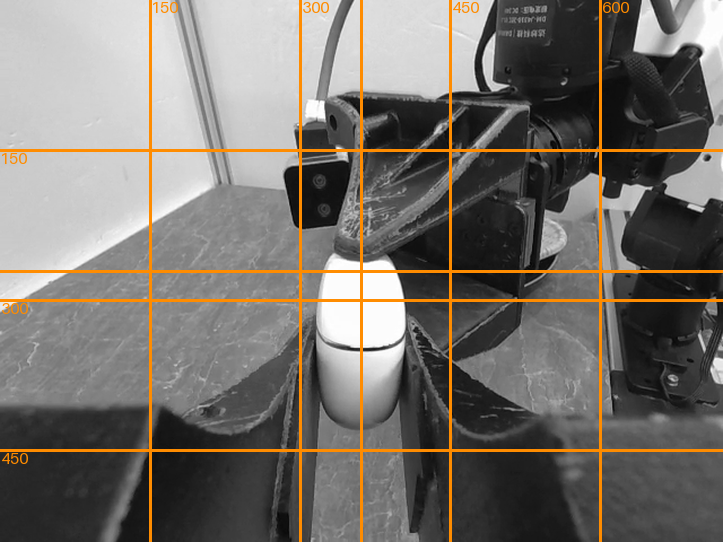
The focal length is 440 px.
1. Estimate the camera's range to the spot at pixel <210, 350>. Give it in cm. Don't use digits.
forty-eight centimetres
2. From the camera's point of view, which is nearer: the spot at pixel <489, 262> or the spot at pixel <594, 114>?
the spot at pixel <489, 262>
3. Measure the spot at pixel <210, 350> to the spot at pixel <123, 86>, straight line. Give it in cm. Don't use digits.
fifty centimetres
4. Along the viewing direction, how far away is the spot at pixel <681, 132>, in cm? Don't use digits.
twenty-four centimetres
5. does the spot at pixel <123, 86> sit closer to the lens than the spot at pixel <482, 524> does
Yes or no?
no
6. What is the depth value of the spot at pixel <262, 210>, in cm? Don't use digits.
seventy-eight centimetres
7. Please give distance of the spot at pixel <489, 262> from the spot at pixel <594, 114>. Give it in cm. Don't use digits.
thirteen centimetres
